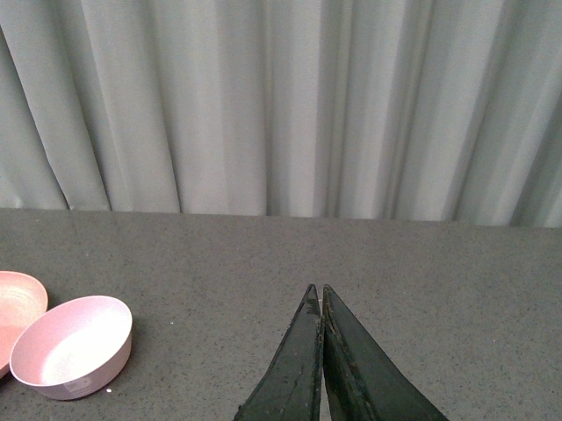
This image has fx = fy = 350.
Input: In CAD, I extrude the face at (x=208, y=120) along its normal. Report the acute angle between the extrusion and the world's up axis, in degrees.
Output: 87
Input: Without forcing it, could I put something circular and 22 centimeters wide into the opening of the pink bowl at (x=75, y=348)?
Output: nope
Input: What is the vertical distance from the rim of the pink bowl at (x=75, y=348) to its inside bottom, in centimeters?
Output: 4
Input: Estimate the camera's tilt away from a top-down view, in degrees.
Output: 60
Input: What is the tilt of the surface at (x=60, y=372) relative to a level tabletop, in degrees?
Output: 9
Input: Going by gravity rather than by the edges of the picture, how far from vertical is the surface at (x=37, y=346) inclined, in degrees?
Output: 25
